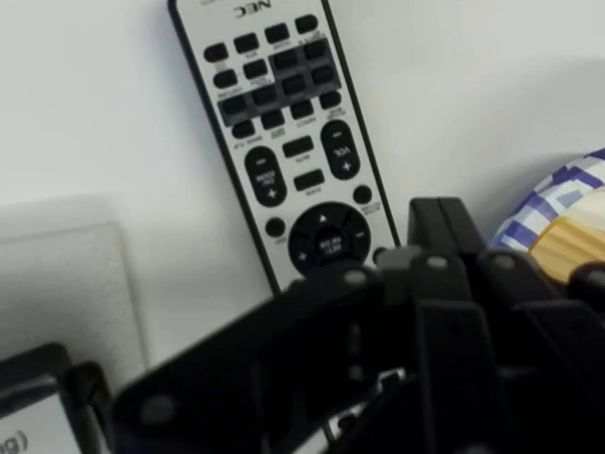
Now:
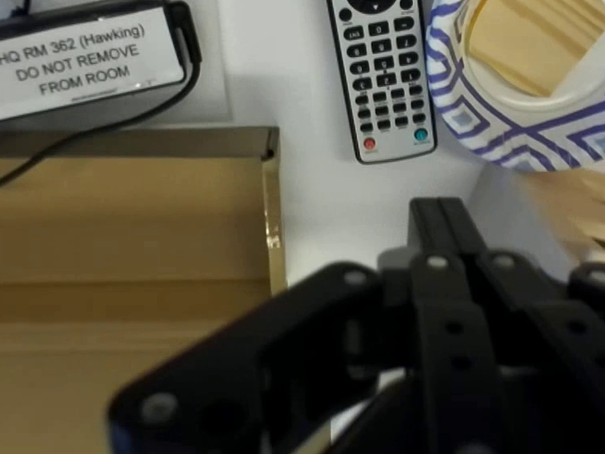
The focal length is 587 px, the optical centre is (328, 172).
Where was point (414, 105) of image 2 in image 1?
hidden
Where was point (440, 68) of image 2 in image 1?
hidden
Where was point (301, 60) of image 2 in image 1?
hidden
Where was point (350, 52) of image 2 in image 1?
hidden
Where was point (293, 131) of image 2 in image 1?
out of view
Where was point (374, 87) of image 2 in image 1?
hidden
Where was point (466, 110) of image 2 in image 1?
hidden
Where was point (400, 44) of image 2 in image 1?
hidden
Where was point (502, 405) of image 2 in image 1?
on the gripper
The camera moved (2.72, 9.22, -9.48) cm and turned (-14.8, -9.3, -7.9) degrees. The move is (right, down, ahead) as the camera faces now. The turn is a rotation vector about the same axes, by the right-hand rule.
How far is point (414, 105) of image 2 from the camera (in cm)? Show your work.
Same point in image 1: hidden, so can't triangulate
Depth ≈ 35.5 cm
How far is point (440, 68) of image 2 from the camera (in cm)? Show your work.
Same point in image 1: hidden, so can't triangulate
Depth ≈ 32.5 cm
